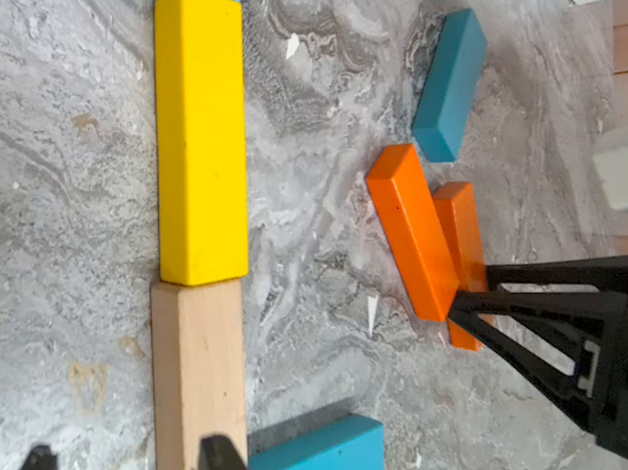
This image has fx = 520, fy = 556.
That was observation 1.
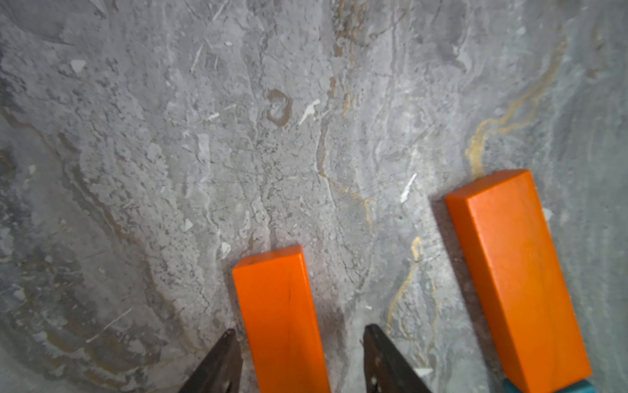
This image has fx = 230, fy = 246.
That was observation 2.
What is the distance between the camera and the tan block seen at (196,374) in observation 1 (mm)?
167 mm.

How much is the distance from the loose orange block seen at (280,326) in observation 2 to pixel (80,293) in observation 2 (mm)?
Straight line: 92 mm.

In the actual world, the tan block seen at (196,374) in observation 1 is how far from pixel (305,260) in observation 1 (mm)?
About 85 mm.

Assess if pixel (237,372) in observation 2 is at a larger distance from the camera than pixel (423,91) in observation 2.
no

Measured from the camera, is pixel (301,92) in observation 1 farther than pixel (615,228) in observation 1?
no

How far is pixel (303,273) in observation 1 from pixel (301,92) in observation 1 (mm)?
Just about 73 mm.

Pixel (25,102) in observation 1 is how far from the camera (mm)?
About 125 mm from the camera.

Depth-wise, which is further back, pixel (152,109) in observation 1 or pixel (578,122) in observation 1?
I think pixel (578,122) in observation 1.

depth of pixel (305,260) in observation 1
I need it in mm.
Pixel (305,260) in observation 1 sits about 239 mm away.

